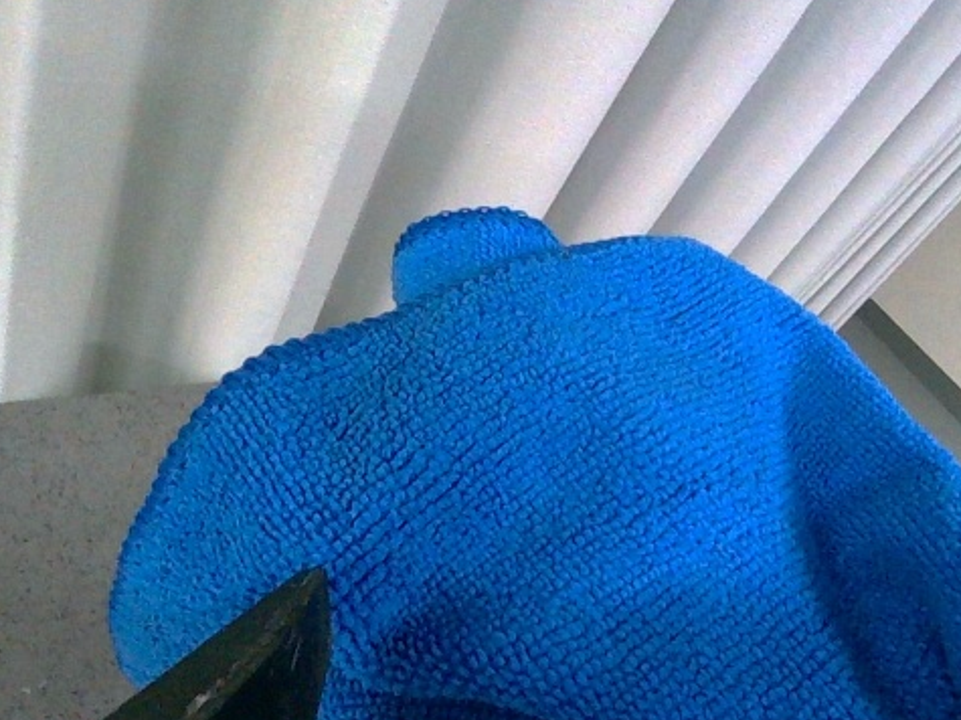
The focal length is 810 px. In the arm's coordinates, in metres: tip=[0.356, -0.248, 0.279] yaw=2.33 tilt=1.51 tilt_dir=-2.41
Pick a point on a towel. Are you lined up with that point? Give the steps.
Towel: pixel (601, 522)
Going straight down, the gripper lands at: (614, 651)
Gap right in the image ≈ -0.005 m
Gap up in the image ≈ 0.016 m
Image right, in the arm's axes = (cos(yaw), sin(yaw)) = (cos(2.33), sin(2.33)) = (-0.688, 0.725)
Image up, in the arm's axes = (-sin(yaw), cos(yaw)) = (-0.725, -0.688)
Move = gap right × image right + gap up × image up = -0.005 × (-0.688, 0.725) + 0.016 × (-0.725, -0.688) = (-0.008, -0.015) m
New position = tip + move = (0.356, -0.248) + (-0.008, -0.015) = (0.348, -0.263) m
Length of the move = √((-0.008)² + (-0.015)²) = 0.017 m
Lined up (within 0.02 m)? 0.017 < 0.02, so yes
